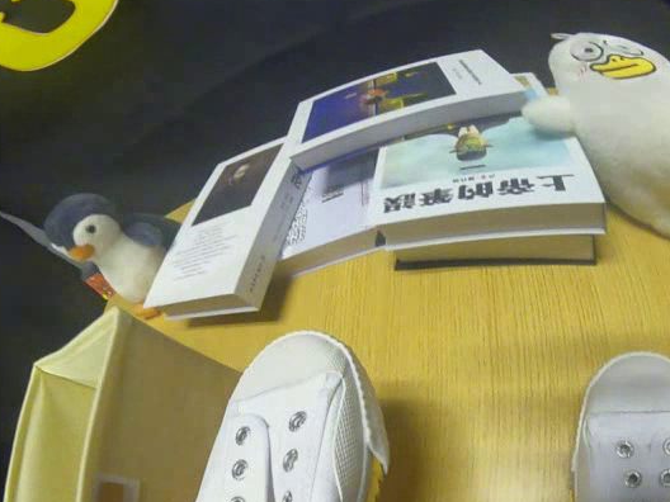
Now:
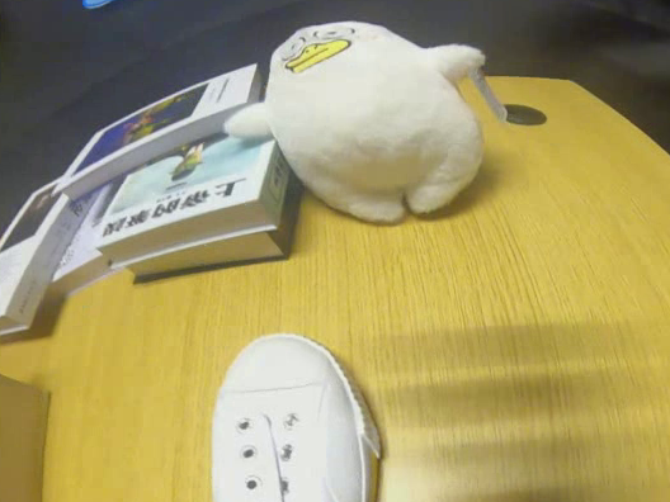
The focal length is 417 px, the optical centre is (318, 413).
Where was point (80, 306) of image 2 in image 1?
[317, 289]
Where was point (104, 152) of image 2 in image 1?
[339, 121]
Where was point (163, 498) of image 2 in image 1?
out of view
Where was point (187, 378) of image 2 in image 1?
[502, 385]
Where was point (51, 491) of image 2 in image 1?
hidden
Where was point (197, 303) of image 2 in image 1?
[497, 300]
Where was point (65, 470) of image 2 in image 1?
hidden
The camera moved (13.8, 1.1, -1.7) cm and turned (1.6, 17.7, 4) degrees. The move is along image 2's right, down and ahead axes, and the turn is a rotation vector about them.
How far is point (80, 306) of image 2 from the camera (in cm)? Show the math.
In image 1: (317, 289)
Lens distortion: too large to triangulate
Depth ~ 40.2 cm
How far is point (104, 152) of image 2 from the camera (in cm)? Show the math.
In image 1: (339, 121)
Lens distortion: too large to triangulate
Depth ~ 32.3 cm
